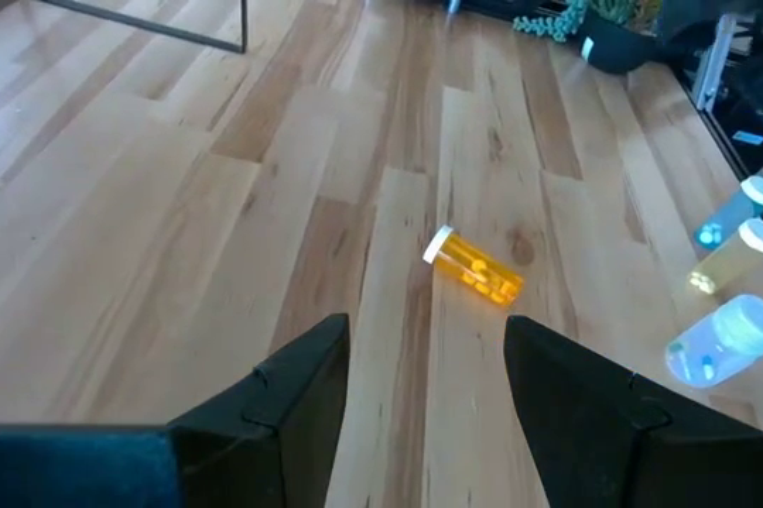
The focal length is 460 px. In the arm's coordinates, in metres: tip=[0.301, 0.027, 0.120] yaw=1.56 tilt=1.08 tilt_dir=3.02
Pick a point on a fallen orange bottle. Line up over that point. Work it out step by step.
Fallen orange bottle: pixel (476, 271)
Where the gripper would land: (356, 491)
Offset right in the picture ≈ 0.069 m
Offset up in the picture ≈ 0.132 m
Picture right, in the arm's axes = (cos(yaw), sin(yaw)) = (cos(1.56), sin(1.56)) = (0.011, 1.000)
Picture up, in the arm's axes = (-sin(yaw), cos(yaw)) = (-1.000, 0.011)
Move = offset right * picture right + offset up * picture up = 0.069 * (0.011, 1.000) + 0.132 * (-1.000, 0.011) = (-0.131, 0.070) m
New position = tip + move = (0.301, 0.027) + (-0.131, 0.070) = (0.170, 0.097) m
Length of the move = sqrt((-0.131)^2 + 0.070^2) = 0.149 m
Lined up already (within 0.02 m)? 0.149 >= 0.02, so no
